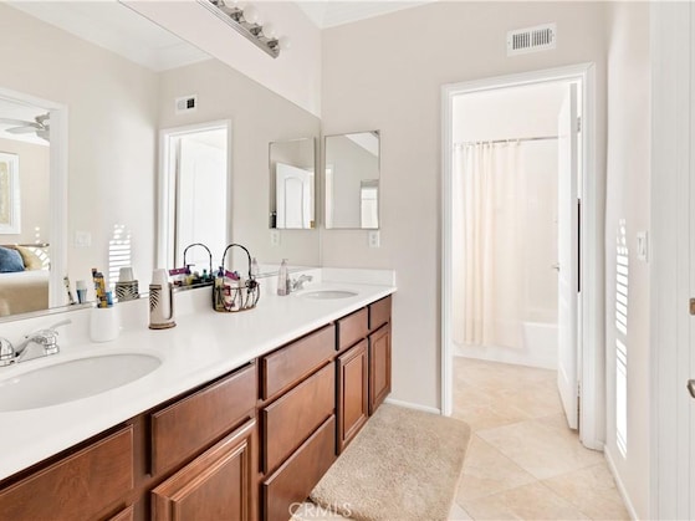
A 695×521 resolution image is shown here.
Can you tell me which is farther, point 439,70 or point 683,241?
point 439,70

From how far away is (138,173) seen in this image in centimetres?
143

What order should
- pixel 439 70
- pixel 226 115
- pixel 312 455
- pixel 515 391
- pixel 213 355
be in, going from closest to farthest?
pixel 213 355, pixel 312 455, pixel 226 115, pixel 439 70, pixel 515 391

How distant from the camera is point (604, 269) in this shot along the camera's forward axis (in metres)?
2.07

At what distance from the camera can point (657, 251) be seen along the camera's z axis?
125cm

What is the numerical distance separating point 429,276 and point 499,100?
1979mm

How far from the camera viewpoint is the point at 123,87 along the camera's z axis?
137 cm

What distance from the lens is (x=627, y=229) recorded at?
1661 mm

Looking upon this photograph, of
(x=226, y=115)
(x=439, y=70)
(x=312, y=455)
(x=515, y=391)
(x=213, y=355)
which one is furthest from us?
(x=515, y=391)

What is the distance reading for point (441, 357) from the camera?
8.04 feet

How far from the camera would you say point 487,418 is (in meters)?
2.47

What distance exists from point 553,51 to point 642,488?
214 centimetres

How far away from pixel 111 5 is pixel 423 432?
247 centimetres

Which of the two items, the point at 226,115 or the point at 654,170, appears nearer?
the point at 654,170

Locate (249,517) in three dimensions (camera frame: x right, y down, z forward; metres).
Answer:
(-0.31, 0.80, 1.18)

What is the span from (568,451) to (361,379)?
1.18m

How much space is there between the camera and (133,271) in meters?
1.40

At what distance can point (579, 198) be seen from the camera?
2178 millimetres

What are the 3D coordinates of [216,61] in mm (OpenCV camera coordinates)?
(-628, -954, 1817)

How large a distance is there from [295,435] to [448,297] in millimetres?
1363

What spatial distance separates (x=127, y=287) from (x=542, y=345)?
11.3 feet

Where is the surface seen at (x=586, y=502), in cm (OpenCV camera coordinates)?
(104, 106, 169)

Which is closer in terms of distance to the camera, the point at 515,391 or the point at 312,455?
the point at 312,455
